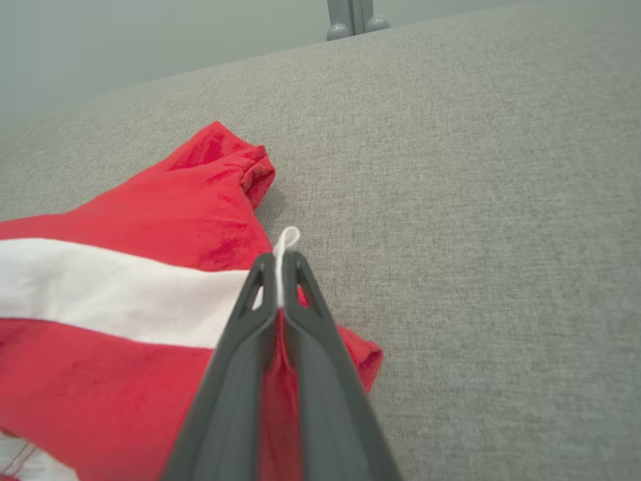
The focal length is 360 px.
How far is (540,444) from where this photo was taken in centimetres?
12.4

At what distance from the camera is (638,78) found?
0.699 feet

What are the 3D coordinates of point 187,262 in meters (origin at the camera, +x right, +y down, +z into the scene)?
(-0.047, 0.008, 0.122)

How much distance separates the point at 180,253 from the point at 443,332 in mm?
104

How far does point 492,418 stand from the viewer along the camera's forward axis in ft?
0.423

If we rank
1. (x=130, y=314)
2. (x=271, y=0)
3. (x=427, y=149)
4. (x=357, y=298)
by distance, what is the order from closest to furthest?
(x=130, y=314), (x=357, y=298), (x=427, y=149), (x=271, y=0)

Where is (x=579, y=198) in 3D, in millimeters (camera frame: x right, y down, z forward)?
(112, -18, 171)

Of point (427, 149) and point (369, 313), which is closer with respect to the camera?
point (369, 313)

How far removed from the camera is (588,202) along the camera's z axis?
0.170 meters

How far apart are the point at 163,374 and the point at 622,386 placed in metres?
0.146

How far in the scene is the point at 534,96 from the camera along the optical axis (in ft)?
0.710

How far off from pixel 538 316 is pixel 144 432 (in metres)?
0.140

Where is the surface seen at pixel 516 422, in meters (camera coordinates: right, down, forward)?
(0.064, 0.060, 0.128)

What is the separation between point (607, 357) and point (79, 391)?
0.173 metres

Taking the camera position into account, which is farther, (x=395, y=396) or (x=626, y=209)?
(x=626, y=209)

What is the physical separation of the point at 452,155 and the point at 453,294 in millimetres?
81

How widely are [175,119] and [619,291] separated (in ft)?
0.942

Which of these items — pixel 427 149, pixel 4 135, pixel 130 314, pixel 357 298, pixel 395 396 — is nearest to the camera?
pixel 130 314

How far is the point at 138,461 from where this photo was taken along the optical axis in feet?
0.303

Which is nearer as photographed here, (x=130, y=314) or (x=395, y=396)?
(x=130, y=314)

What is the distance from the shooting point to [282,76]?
292 mm

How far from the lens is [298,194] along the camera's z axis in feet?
0.654

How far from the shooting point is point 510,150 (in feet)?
0.637
